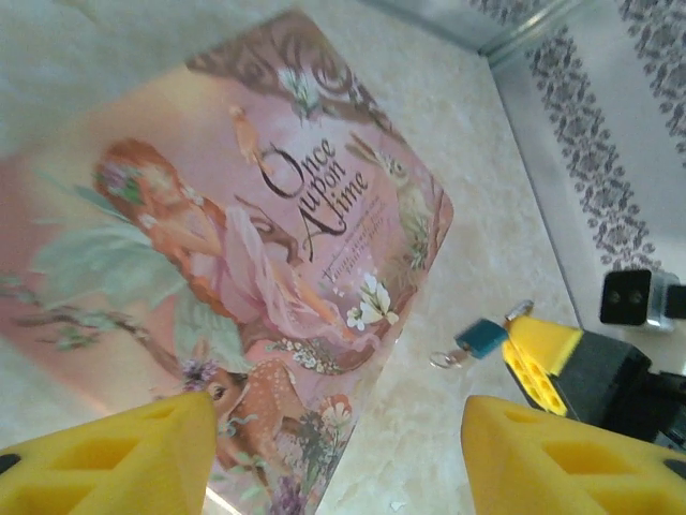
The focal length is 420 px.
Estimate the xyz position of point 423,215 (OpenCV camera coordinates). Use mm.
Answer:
(60, -31, 288)

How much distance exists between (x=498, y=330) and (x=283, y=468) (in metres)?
0.16

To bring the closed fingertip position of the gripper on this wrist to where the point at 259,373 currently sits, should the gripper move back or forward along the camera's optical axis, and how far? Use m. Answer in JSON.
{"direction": "forward", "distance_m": 0.085}

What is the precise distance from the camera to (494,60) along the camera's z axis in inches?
28.06

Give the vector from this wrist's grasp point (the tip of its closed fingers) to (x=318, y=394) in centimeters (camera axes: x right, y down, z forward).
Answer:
(-0.9, 2.8, 10.2)

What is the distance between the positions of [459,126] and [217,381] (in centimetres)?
49.2

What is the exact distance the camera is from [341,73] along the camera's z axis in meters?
0.27

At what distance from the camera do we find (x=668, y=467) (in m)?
0.06

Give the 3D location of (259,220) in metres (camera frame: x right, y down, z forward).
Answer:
(-0.036, -0.019, 0.202)

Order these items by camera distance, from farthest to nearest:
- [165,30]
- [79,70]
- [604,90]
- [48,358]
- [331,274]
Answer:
[604,90]
[165,30]
[79,70]
[331,274]
[48,358]

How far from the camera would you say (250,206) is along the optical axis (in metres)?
0.20

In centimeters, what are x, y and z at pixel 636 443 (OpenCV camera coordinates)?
(5.0, 3.0, 6.9)

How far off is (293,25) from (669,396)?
1.021 ft

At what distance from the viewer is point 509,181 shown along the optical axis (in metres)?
0.60

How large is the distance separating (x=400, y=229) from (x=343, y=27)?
0.955ft

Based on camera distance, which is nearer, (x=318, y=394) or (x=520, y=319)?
(x=318, y=394)

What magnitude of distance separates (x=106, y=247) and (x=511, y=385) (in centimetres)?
43.1

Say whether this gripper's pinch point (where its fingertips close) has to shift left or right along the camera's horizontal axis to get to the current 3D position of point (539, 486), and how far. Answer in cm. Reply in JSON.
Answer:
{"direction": "right", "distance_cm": 2.9}

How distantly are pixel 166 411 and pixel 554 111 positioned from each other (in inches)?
29.79

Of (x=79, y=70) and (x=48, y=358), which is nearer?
(x=48, y=358)

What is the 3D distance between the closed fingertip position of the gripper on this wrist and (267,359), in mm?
95

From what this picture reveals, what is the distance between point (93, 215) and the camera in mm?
154

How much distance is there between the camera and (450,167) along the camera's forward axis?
502 millimetres

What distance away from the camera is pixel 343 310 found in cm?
22.1

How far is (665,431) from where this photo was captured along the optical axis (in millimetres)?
226

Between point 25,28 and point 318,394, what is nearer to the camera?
point 318,394

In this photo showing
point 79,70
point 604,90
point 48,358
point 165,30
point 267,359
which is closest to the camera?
point 48,358
